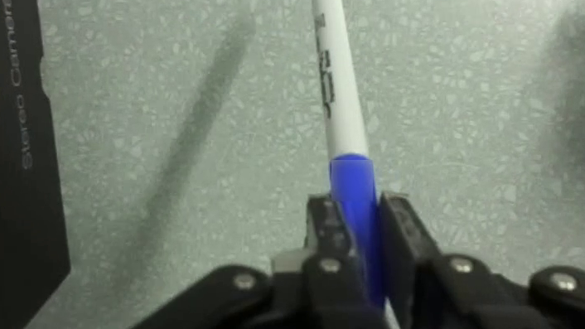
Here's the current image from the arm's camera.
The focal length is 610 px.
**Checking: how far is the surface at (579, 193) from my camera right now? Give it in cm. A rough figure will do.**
Somewhere near 31 cm.

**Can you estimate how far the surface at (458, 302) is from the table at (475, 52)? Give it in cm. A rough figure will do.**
Estimated: 20 cm.

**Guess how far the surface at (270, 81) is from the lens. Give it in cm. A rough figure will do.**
About 29 cm from the camera.

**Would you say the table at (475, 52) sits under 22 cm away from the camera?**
Nope

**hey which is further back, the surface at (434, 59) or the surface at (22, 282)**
I'd go with the surface at (434, 59).

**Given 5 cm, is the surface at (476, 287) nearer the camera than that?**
Nope

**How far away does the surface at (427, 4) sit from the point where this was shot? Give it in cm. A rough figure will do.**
The surface at (427, 4) sits about 29 cm away.

